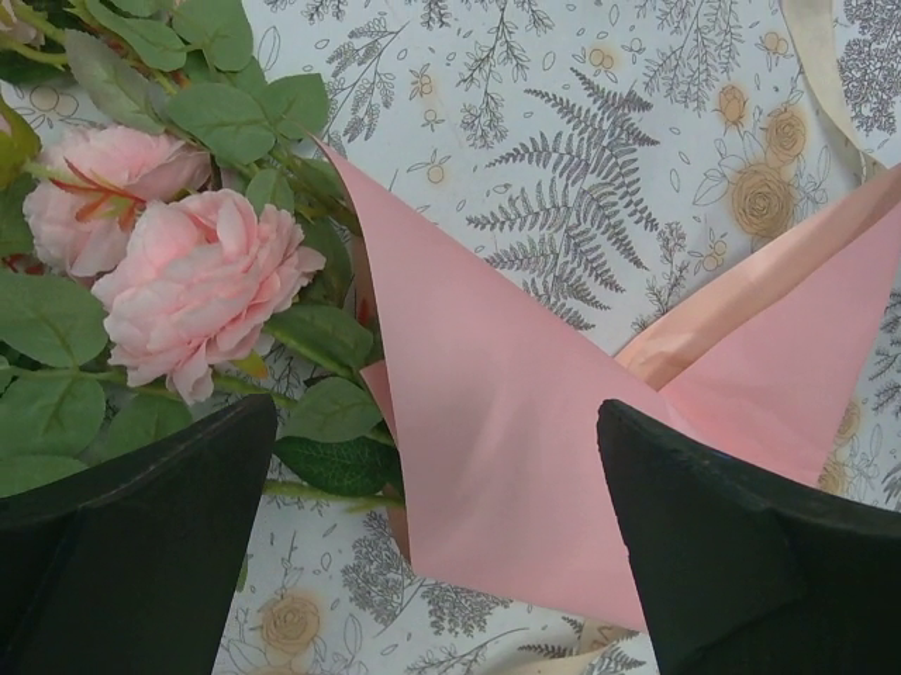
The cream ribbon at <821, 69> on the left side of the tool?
no
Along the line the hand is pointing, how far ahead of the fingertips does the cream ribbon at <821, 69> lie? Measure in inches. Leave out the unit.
9.4
